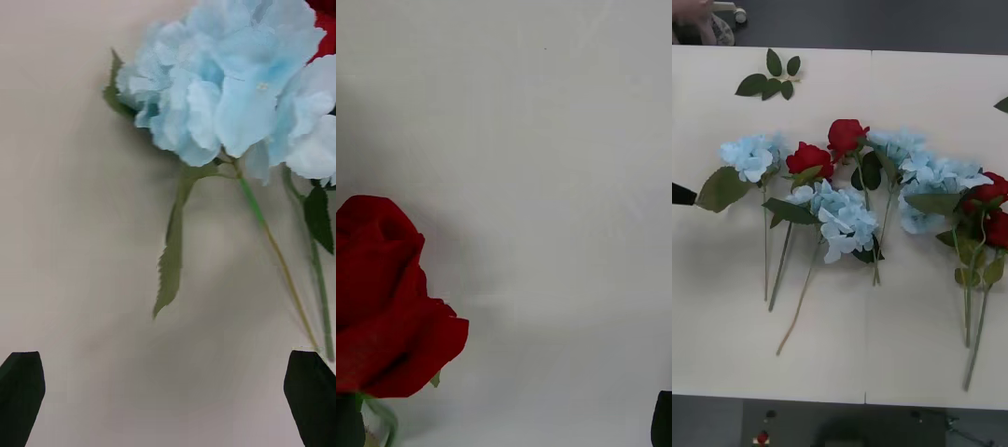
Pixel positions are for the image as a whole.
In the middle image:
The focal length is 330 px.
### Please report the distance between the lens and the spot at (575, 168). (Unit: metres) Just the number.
0.159

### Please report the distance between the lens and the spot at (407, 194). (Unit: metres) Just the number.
0.150

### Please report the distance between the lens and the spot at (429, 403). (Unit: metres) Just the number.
0.180

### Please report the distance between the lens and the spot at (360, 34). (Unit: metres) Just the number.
0.132

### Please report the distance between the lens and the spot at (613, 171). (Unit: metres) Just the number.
0.162

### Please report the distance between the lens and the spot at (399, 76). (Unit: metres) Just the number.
0.138

